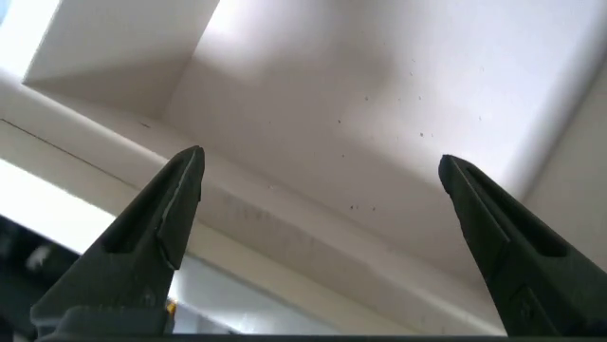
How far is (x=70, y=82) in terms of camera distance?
17.0 cm

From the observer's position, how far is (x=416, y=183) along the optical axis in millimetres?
285

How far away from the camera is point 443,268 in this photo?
0.292 meters

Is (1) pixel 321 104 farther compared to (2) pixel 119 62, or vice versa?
(1) pixel 321 104

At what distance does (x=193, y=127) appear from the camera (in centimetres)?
28.1

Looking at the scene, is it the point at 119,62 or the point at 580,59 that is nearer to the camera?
the point at 119,62

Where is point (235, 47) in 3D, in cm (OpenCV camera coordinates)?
(-6.0, -10.9, 27.3)

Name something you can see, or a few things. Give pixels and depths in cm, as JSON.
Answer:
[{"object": "drawer floor", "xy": [360, 85], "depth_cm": 27.6}]

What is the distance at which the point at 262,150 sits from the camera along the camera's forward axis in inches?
11.13

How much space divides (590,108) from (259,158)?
0.279 metres

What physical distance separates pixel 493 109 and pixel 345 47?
144mm

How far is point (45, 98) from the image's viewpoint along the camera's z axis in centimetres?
15.3

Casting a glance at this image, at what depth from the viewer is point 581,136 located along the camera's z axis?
0.248 m

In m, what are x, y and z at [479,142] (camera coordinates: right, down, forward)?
(0.159, -0.026, 0.280)

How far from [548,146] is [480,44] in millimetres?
108

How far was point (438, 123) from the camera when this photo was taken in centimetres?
27.9

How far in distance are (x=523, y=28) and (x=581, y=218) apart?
167 millimetres
